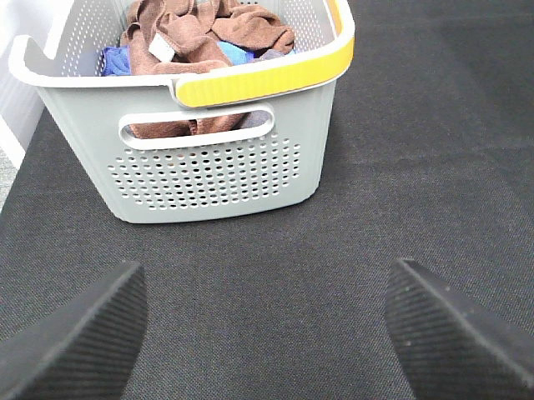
[request] distance gripper fingertips→the brown towel @ (188,34)?
Options: 24.0 centimeters | 44.7 centimeters
[reply] 44.7 centimeters
[request] distance gripper fingertips→the basket @ (209,167)?
Options: 53.1 centimeters | 25.6 centimeters | 5.9 centimeters | 12.3 centimeters
[reply] 25.6 centimeters
